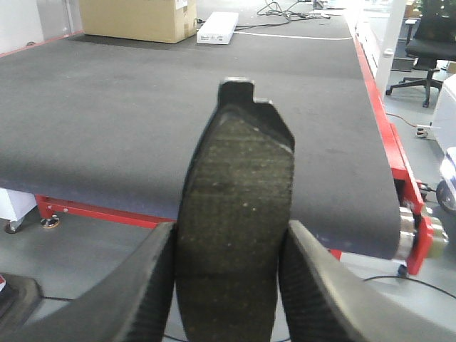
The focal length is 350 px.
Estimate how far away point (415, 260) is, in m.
0.516
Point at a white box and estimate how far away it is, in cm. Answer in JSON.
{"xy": [217, 30], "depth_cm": 151.2}
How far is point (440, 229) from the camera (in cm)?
51.1
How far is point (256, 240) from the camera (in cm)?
11.5
